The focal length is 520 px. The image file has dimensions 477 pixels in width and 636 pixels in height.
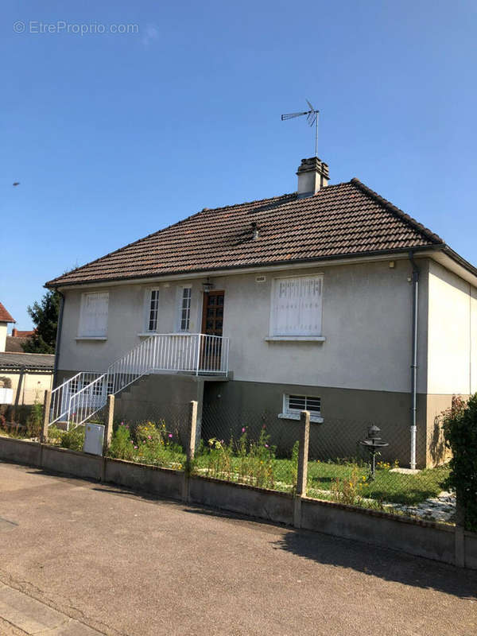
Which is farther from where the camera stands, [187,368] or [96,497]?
[187,368]

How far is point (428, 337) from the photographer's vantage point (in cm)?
1105

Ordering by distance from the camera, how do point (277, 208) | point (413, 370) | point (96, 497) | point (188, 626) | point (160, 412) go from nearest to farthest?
point (188, 626) < point (96, 497) < point (413, 370) < point (160, 412) < point (277, 208)

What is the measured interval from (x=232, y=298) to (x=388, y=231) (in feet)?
14.9

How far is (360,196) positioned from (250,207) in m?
4.66

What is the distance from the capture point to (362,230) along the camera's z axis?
12688mm

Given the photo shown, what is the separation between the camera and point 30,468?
1103 centimetres

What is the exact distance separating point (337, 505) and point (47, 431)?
6971mm

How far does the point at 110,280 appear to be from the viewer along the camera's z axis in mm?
16812

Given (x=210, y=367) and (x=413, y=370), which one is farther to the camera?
(x=210, y=367)

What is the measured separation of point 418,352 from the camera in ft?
36.2

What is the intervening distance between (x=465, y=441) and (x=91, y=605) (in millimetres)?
4258

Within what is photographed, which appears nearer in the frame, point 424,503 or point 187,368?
point 424,503

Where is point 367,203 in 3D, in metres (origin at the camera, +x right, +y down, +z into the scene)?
(3.49, -3.10, 14.14)

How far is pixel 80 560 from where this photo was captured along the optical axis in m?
5.70

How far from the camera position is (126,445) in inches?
386

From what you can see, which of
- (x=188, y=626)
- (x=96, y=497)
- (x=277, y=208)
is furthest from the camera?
(x=277, y=208)

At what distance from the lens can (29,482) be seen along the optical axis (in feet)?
31.8

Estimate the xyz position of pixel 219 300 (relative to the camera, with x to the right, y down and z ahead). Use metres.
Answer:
(-0.56, -0.49, 14.97)

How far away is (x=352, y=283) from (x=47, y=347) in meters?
29.4

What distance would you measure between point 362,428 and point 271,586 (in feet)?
22.1

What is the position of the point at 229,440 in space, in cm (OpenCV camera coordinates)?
(-24, 315, 1353)

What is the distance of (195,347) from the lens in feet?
45.3
